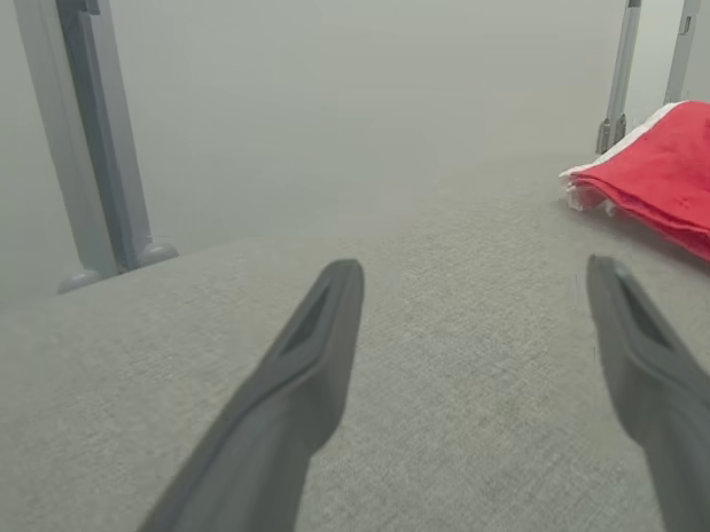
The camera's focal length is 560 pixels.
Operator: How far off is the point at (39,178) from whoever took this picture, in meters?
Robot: 0.540 m
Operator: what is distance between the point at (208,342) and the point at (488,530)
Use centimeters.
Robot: 15.8 cm
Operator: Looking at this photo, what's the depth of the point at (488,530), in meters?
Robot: 0.181 m
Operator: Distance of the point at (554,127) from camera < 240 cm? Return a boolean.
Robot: true
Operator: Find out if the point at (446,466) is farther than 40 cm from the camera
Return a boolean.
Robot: false
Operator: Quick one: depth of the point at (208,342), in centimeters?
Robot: 28.7 cm
